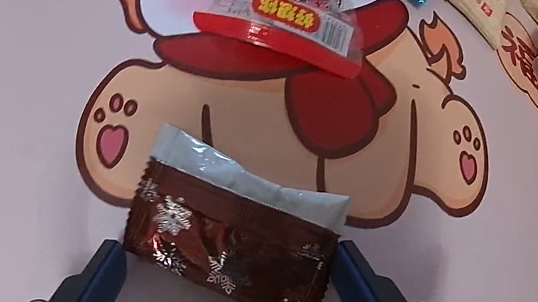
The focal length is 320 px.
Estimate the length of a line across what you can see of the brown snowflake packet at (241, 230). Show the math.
Real size: about 7.4 cm
Endpoints: (138, 188), (329, 266)
Apparent size = sqrt((329 - 138)^2 + (266 - 188)^2) = 206 px
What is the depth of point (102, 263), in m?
0.091
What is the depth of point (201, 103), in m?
0.135
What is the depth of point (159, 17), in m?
0.148
